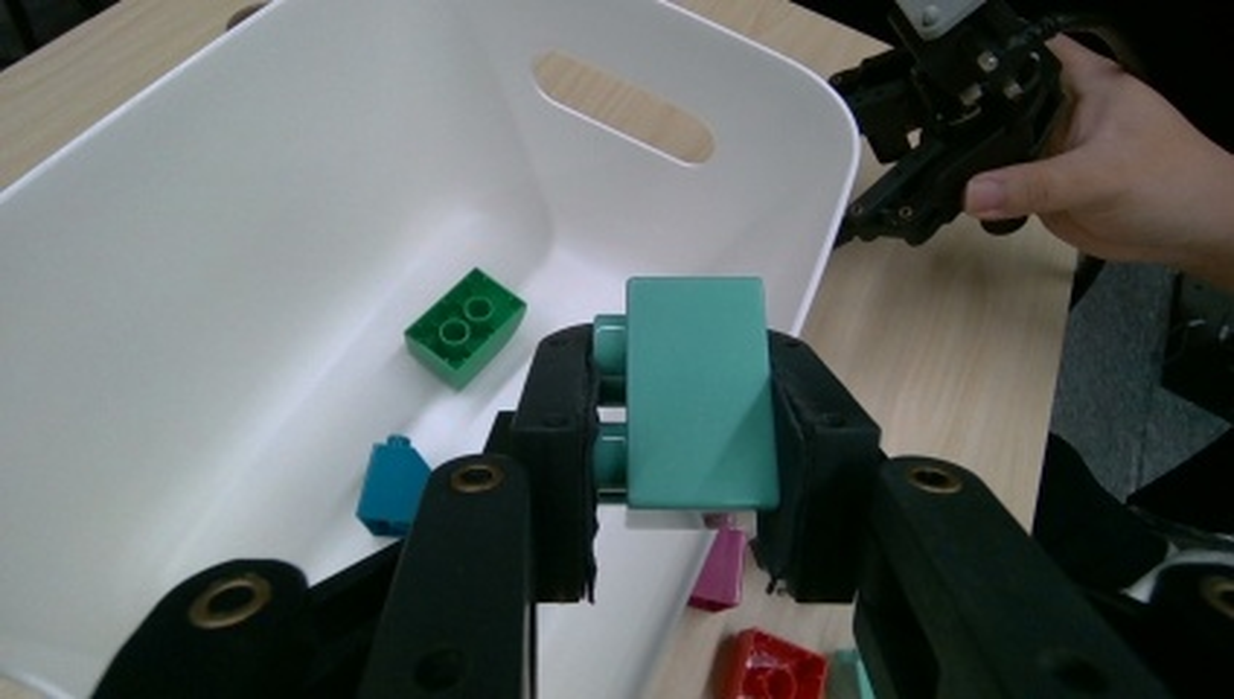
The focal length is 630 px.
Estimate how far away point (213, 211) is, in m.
0.21
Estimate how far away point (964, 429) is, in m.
0.33
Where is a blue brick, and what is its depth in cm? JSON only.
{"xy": [391, 484], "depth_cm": 23.8}
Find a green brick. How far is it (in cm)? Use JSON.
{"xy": [467, 324], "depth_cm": 28.5}
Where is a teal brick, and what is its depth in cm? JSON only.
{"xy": [697, 391], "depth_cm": 9.4}
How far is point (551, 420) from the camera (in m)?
0.08
